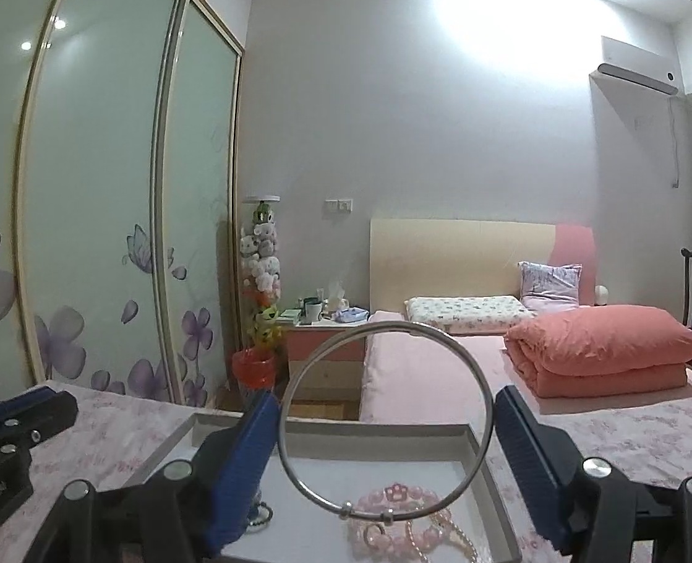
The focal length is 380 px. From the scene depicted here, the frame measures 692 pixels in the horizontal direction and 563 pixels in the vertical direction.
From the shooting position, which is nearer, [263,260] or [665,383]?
[665,383]

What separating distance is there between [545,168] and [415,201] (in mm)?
897

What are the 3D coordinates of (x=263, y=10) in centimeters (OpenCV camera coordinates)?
(-65.4, -196.1, 220.8)

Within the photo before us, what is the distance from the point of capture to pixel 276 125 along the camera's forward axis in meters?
2.292

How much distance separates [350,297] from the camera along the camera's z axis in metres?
2.355

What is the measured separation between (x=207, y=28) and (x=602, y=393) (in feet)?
8.336

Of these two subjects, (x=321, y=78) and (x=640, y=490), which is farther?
(x=321, y=78)

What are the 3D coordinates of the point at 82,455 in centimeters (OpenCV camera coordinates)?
(-32.6, 20.0, 34.2)

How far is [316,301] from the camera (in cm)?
222.6

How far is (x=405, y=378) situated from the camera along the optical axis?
134.3 cm

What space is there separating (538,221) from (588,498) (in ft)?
8.078

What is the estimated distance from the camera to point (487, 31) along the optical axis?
6.792 ft

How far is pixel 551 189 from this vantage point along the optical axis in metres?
2.152

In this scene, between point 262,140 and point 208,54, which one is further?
point 262,140

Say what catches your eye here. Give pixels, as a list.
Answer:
- silver bangle [300,487]

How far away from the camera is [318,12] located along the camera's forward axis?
2178mm

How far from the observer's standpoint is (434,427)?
0.382 metres

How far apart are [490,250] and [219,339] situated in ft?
5.616
